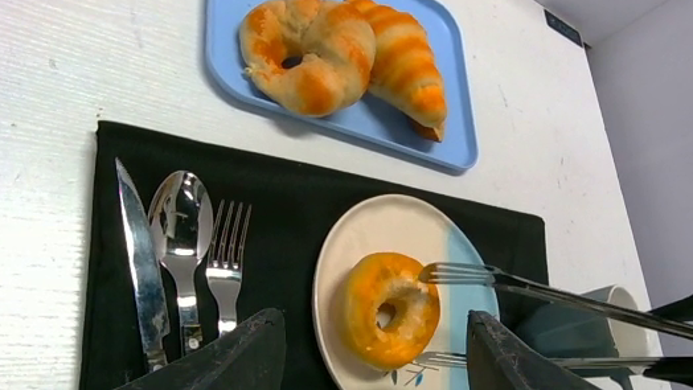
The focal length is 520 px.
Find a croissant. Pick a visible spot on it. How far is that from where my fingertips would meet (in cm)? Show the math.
Where the fingertips would meet: pixel (373, 321), depth ≈ 14.9 cm
Croissant: pixel (406, 79), depth ≈ 46.5 cm
Ahead = object depth - fingertip depth = 46.5 - 14.9 = 31.6 cm
Right of the fingertips ≈ 1.9 cm
Down from the fingertips ≈ -18.1 cm
Straight-line distance = sqrt(ahead^2 + right^2 + down^2) = sqrt(31.6^2 + 1.9^2 + (-18.1)^2) = 36.5 cm
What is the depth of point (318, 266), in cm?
39.1
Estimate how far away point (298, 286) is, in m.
0.39
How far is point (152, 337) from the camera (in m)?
0.30
